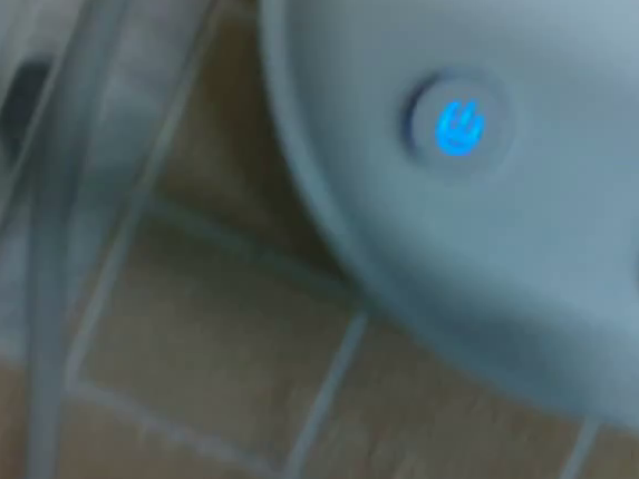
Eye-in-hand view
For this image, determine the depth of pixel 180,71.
0.186 m.
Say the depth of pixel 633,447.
0.204 m.
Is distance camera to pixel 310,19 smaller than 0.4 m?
Yes.
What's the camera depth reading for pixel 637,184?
0.179 m.
